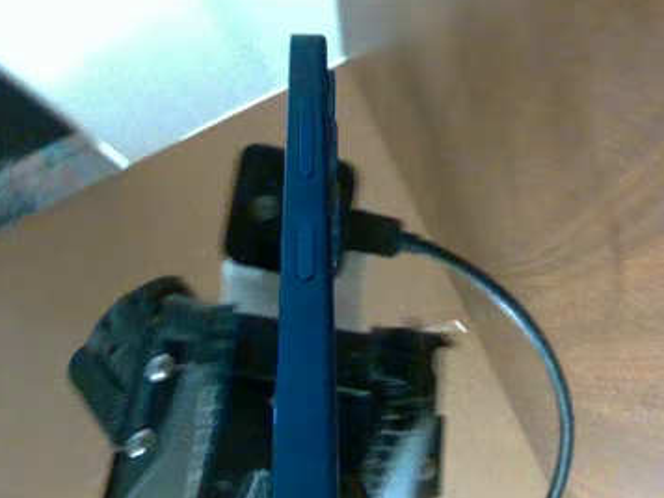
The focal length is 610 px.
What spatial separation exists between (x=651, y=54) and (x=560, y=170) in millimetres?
120

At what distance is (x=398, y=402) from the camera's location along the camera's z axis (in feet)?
0.39

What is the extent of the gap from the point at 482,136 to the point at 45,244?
0.71 m

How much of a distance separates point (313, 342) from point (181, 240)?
82.5 centimetres

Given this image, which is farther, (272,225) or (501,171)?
(501,171)

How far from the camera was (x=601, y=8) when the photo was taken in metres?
0.25

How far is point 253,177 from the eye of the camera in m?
0.22

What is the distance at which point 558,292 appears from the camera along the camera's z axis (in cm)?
43.2

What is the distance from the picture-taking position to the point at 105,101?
0.77 metres

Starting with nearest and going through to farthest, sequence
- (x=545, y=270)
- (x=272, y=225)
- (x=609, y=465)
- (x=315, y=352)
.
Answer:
(x=315, y=352)
(x=272, y=225)
(x=545, y=270)
(x=609, y=465)

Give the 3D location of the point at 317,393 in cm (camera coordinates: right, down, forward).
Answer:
(-0.2, 1.9, 8.0)

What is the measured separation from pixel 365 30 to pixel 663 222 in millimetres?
481

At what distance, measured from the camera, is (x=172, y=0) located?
0.65 meters

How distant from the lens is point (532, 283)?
481mm

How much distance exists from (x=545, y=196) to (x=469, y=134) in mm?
118

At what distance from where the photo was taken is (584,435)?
521mm

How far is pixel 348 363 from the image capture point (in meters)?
0.19

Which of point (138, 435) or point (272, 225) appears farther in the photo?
point (272, 225)

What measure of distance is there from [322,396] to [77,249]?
0.90 metres

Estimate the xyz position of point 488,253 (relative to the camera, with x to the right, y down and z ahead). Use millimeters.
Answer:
(147, 5, 575)

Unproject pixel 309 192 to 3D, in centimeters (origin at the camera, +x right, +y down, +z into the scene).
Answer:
(-0.4, -1.0, 10.8)

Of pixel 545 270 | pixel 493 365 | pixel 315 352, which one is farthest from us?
pixel 493 365

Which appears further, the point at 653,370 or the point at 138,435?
the point at 653,370
